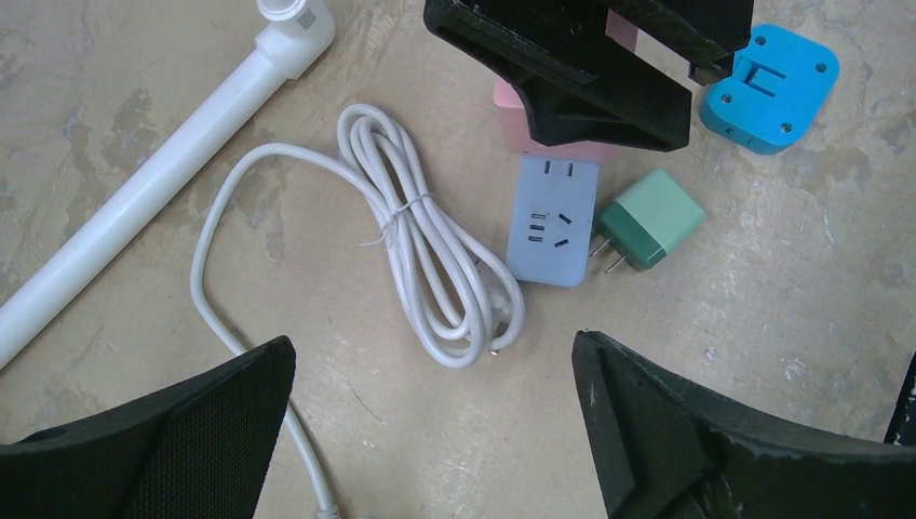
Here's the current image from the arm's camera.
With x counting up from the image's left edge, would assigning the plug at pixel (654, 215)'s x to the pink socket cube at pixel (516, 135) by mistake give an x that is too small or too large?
too large
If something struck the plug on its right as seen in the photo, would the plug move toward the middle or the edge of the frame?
the middle
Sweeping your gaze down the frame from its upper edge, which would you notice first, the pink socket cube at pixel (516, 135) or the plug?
the pink socket cube
